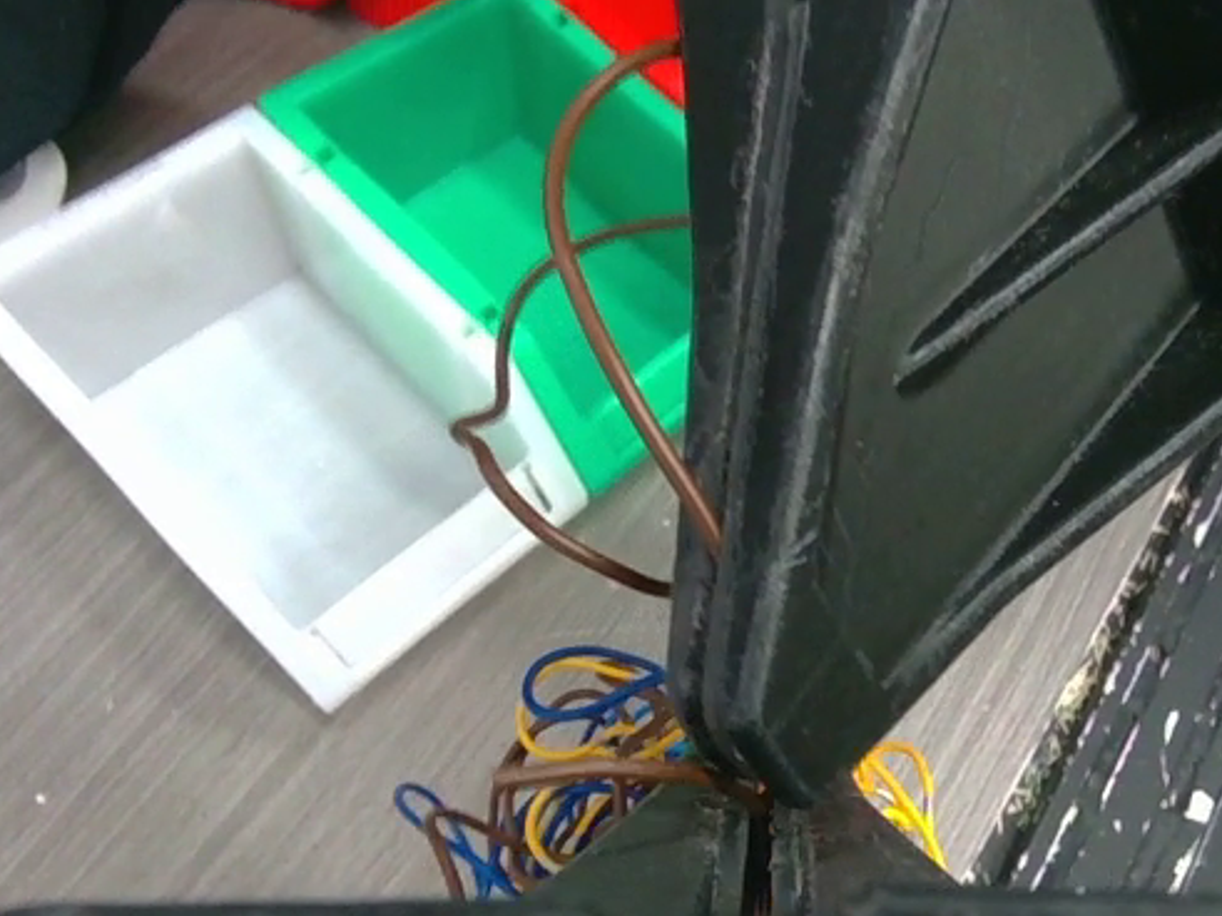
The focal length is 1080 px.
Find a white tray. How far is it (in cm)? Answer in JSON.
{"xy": [242, 349], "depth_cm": 43.1}
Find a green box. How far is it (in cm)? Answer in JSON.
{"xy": [426, 115], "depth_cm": 43.9}
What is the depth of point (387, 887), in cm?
37.1
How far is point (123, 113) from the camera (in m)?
0.466
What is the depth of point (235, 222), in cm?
40.3
